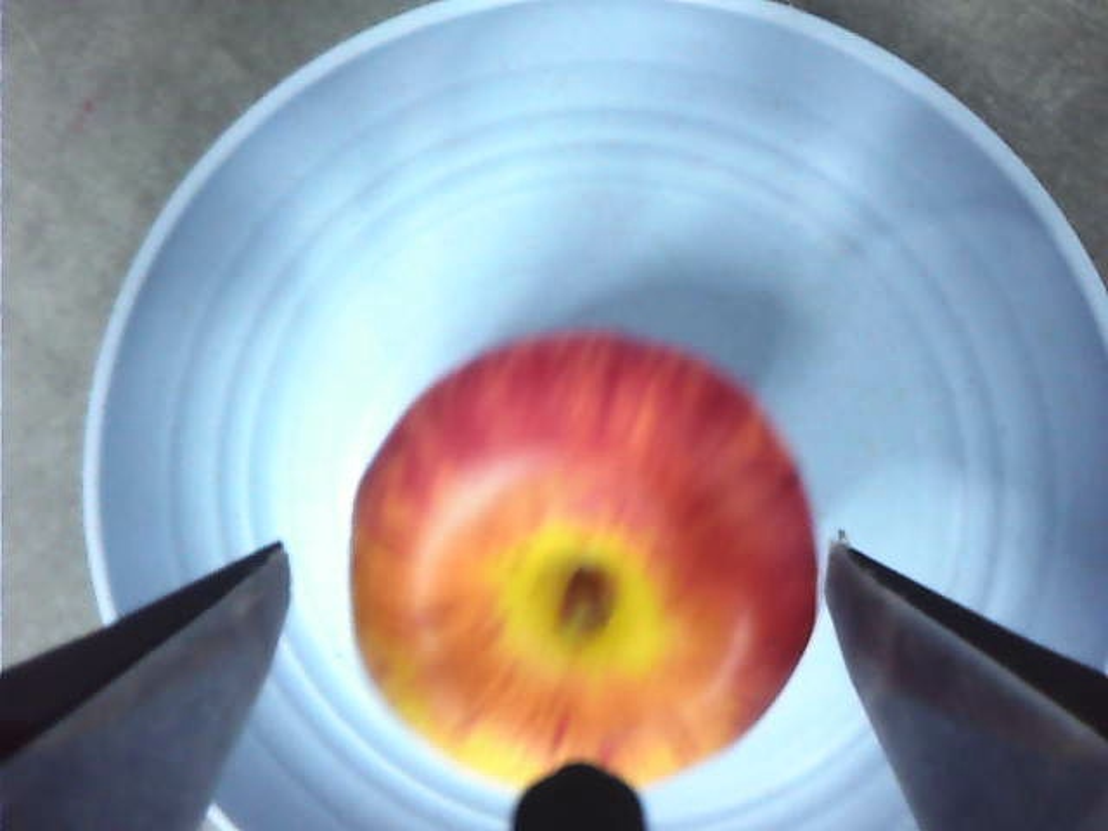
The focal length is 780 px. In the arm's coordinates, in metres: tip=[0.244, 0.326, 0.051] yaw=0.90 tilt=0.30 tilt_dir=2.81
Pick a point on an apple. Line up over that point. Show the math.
Apple: at (582, 546)
Going straight down, the gripper lands at: (567, 563)
Offset right in the picture ≈ 0.005 m
Offset up in the picture ≈ 0.009 m
Picture right, in the arm's axes = (cos(yaw), sin(yaw)) = (cos(0.90), sin(0.90)) = (0.622, 0.783)
Picture up, in the arm's axes = (-sin(yaw), cos(yaw)) = (-0.783, 0.622)
Move = offset right × picture right + offset up × picture up = 0.005 × (0.622, 0.783) + 0.009 × (-0.783, 0.622) = (-0.004, 0.010) m
Target = tip + move = (0.244, 0.326) + (-0.004, 0.010) = (0.240, 0.336) m
Length of the move = √((-0.004)² + 0.010²) = 0.011 m
Lined up already (within 0.02 m)? 0.011 < 0.02, so yes
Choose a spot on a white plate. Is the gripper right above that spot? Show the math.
White plate: at (729, 180)
Going straight down, the gripper lands at: (567, 563)
Offset right in the picture ≈ 0.029 m
Offset up in the picture ≈ 0.070 m
Picture right, in the arm's axes = (cos(yaw), sin(yaw)) = (cos(0.90), sin(0.90)) = (0.622, 0.783)
Picture up, in the arm's axes = (-sin(yaw), cos(yaw)) = (-0.783, 0.622)
Move = offset right × picture right + offset up × picture up = 0.029 × (0.622, 0.783) + 0.070 × (-0.783, 0.622) = (-0.037, 0.066) m
Target = tip + move = (0.244, 0.326) + (-0.037, 0.066) = (0.207, 0.392) m
Length of the move = √((-0.037)² + 0.066²) = 0.076 m
Lined up (within 0.02 m)? 0.076 ≥ 0.02, so no
